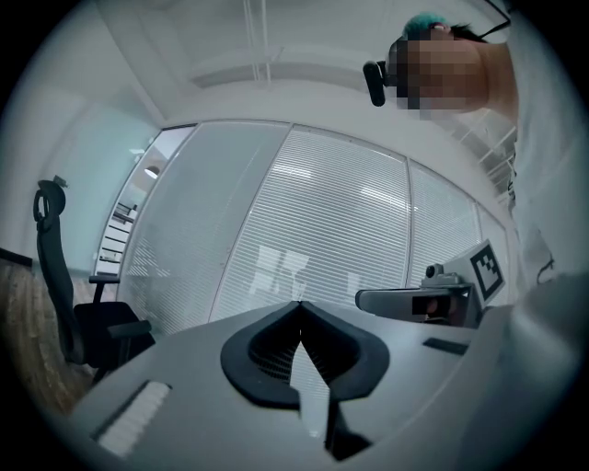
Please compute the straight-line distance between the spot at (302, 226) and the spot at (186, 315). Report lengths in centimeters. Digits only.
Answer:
96.4
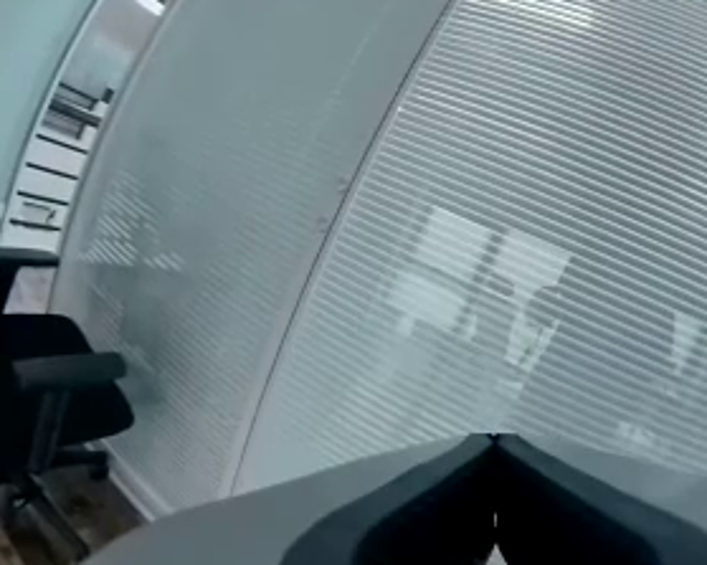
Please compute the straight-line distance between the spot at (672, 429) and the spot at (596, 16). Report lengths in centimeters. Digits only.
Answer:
96.0
